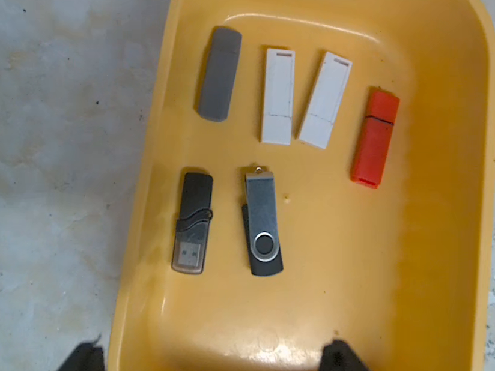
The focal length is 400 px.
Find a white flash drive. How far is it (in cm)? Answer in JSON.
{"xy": [315, 134], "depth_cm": 24.9}
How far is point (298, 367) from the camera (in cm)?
23.3
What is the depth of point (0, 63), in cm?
25.4
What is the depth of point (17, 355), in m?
0.23
